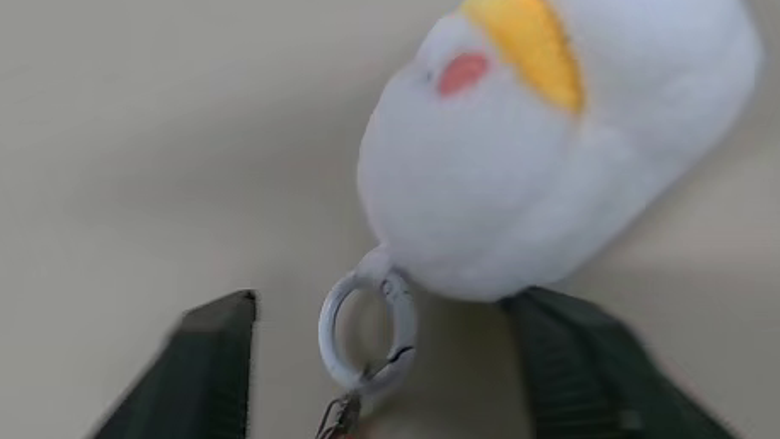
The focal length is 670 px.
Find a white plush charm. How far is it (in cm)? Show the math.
Pixel: (588, 72)
Opposite edges: (461, 5), (647, 205)
Span in the image = √((647 − 461)² + (205 − 5)²) = 273 px
Actual span ≈ 4.3 cm
Depth = focal length × actual span ÷ span in the image = 670 × 4.3 ÷ 273 = 10.6 cm
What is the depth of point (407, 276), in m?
0.118
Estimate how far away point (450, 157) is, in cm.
9.9
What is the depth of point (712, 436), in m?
0.070
